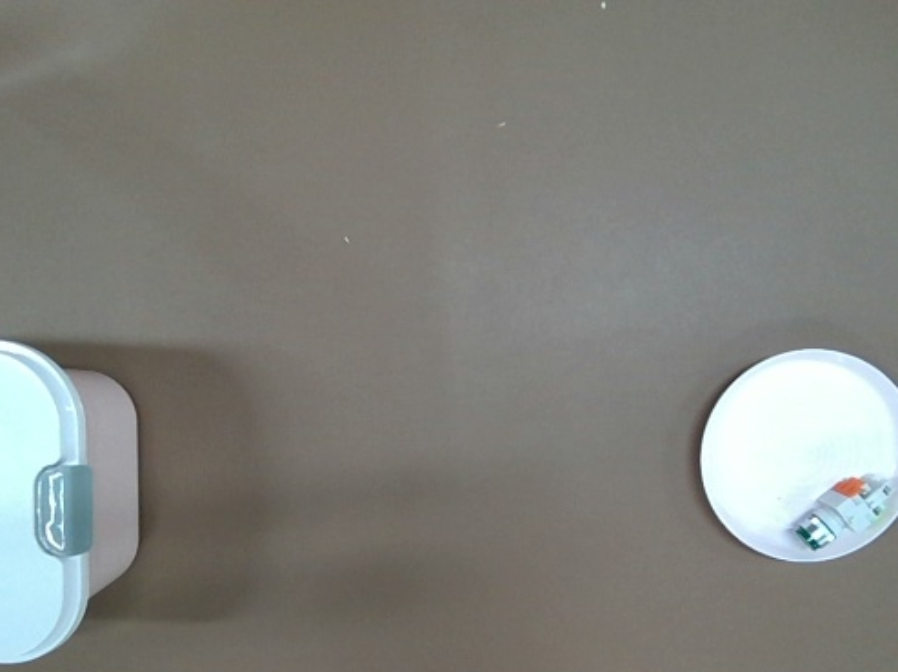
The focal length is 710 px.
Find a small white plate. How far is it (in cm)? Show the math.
Position in the image: (813, 418)
Endpoints: (733, 533), (887, 378)
Size in pixels = sqrt((887 - 733)^2 + (533 - 378)^2) = 218 px
True size ≈ 18.5 cm
Depth = focal length * true size / size in pixels = 710 * 18.5 / 218 = 60.3 cm
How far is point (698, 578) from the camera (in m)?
0.635
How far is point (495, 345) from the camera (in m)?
0.625
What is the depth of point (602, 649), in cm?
64.6
